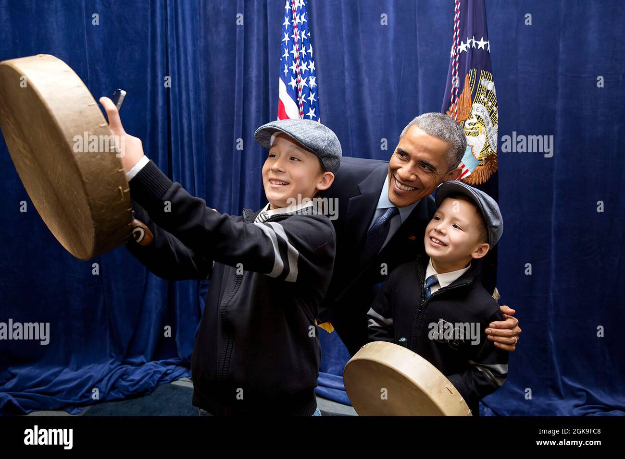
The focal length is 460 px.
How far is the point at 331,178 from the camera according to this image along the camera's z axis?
1.51 meters

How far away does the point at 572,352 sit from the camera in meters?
2.98

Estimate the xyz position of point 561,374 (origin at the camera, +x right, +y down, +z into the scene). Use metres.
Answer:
(1.63, 0.95, 3.02)

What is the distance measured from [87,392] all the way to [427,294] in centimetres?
239

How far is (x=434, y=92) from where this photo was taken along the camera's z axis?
119 inches

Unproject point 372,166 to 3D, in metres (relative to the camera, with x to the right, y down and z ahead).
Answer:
(0.29, -0.31, 2.25)

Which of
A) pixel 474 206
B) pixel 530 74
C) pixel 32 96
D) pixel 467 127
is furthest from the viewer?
pixel 530 74

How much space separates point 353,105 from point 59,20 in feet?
6.59

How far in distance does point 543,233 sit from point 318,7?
2.09 m

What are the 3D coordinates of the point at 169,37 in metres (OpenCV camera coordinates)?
(-0.99, -1.33, 3.20)

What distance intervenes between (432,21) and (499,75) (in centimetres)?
54

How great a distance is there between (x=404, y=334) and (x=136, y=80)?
2603 mm

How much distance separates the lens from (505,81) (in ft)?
9.46

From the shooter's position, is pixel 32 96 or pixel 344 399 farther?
pixel 344 399

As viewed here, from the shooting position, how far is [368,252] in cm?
204

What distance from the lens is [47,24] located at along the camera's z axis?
3.00 meters

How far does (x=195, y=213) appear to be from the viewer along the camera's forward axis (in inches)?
42.7

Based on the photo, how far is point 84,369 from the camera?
3.17 m

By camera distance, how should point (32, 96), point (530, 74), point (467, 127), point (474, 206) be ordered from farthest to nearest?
point (530, 74)
point (467, 127)
point (474, 206)
point (32, 96)

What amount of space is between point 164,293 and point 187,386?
69 centimetres

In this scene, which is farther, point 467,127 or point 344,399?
point 344,399

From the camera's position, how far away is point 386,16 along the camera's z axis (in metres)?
3.02
